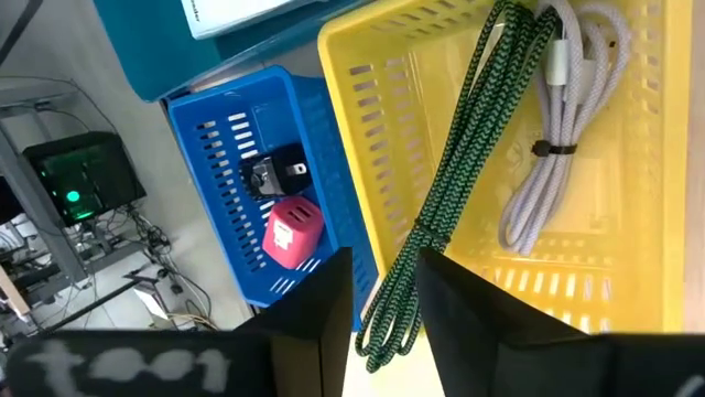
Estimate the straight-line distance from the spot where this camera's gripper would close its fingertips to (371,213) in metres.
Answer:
0.055

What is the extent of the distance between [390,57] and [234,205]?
0.520 ft

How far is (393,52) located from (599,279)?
5.69 inches

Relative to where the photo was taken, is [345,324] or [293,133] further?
[293,133]

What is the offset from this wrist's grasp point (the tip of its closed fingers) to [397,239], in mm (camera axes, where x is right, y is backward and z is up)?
(11, -66, 0)

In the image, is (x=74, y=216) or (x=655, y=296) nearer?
(x=655, y=296)

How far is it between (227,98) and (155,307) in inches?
121.23

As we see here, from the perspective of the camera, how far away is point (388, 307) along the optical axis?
0.153 m

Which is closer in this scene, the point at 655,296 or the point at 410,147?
the point at 655,296

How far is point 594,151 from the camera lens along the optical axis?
0.507 ft

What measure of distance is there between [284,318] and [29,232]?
2.960 meters

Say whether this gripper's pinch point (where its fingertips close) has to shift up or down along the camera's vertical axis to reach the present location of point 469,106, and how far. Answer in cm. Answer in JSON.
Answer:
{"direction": "up", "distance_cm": 5.5}

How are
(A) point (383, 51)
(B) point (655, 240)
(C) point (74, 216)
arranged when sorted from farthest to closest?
(C) point (74, 216) → (A) point (383, 51) → (B) point (655, 240)

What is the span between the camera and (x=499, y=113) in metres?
0.129

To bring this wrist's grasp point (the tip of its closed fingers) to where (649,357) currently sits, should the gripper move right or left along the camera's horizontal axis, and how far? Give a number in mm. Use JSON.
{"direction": "right", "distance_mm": 19}

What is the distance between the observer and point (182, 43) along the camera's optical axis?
0.791 feet

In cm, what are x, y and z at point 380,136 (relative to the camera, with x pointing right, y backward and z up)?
(1.2, -16.7, 3.1)

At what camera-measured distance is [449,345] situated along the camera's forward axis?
0.078 metres

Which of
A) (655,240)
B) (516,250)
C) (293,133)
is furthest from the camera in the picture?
(293,133)

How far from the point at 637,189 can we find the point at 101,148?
2.752m

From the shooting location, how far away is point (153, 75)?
227 millimetres

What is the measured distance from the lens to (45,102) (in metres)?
2.498

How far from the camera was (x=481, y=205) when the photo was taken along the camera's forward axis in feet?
0.635

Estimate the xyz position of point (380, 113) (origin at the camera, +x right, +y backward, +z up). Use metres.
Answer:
(0.012, -0.167, 0.042)

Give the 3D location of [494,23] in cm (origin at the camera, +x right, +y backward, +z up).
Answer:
(5.1, -13.0, 6.6)

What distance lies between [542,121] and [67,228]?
9.405ft

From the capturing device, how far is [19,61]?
273.3cm
